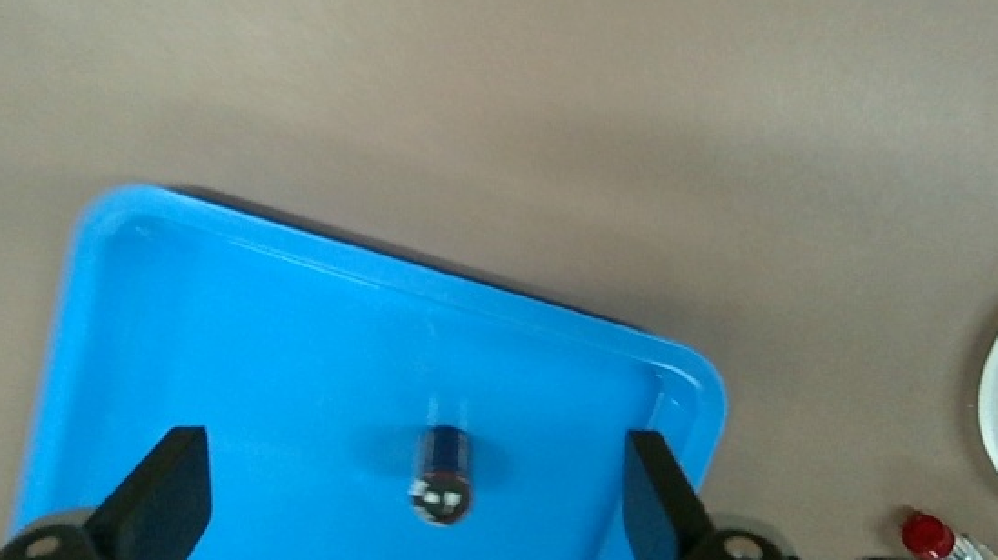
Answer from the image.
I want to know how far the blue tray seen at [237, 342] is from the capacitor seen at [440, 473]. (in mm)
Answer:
128 mm
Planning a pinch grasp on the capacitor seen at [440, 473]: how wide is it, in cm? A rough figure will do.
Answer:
3 cm
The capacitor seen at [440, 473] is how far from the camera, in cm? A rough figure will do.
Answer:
34 cm
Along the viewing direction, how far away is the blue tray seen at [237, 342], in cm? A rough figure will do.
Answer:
38 cm
